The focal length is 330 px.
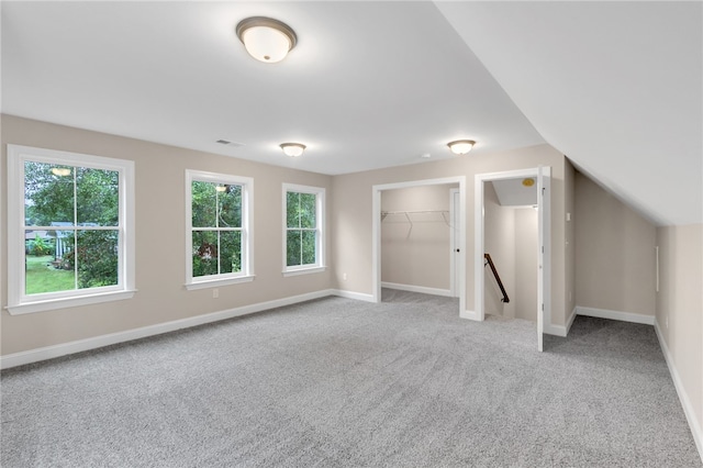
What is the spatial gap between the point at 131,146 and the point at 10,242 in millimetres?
1524

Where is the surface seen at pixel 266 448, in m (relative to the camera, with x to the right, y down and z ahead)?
(-0.52, 1.30, 2.01)

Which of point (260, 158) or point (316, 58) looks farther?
point (260, 158)

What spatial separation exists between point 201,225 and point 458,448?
4189 millimetres

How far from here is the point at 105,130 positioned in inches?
145

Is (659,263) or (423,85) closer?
(423,85)

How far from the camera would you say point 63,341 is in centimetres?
349

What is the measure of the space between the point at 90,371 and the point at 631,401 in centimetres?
461

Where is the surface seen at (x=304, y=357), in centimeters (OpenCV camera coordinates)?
(-48, 128, 343)

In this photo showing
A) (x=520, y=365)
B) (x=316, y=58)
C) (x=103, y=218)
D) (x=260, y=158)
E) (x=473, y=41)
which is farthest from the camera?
(x=260, y=158)

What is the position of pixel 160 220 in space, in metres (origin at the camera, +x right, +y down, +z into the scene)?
(-2.44, -0.18, 4.25)

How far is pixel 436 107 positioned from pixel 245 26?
70.6 inches

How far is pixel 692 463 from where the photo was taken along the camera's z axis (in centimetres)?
189

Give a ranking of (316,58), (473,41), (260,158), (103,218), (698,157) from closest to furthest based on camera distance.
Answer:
(698,157) → (473,41) → (316,58) → (103,218) → (260,158)

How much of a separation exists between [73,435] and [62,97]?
8.62 ft

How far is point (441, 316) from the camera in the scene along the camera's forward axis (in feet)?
16.5

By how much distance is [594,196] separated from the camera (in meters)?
4.96

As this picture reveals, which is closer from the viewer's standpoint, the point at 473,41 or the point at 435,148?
the point at 473,41

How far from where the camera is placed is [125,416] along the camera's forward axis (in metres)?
2.36

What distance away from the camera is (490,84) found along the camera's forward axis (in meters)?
2.48

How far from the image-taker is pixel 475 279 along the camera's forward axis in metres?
4.82

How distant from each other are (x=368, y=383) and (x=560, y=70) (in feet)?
8.37

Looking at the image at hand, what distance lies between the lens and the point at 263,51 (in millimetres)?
1893
